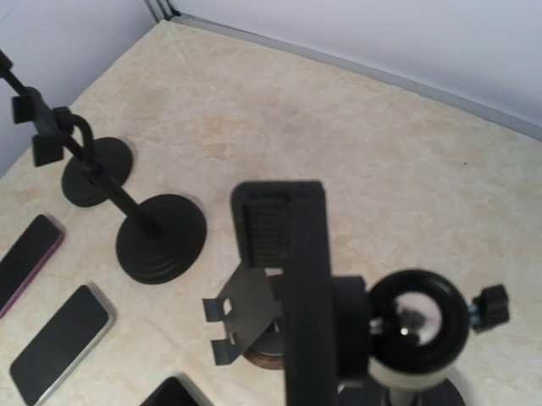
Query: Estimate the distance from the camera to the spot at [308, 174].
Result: about 49.1 centimetres
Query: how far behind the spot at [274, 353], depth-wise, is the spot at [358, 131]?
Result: about 12.2 centimetres
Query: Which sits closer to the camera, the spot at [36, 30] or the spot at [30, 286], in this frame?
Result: the spot at [30, 286]
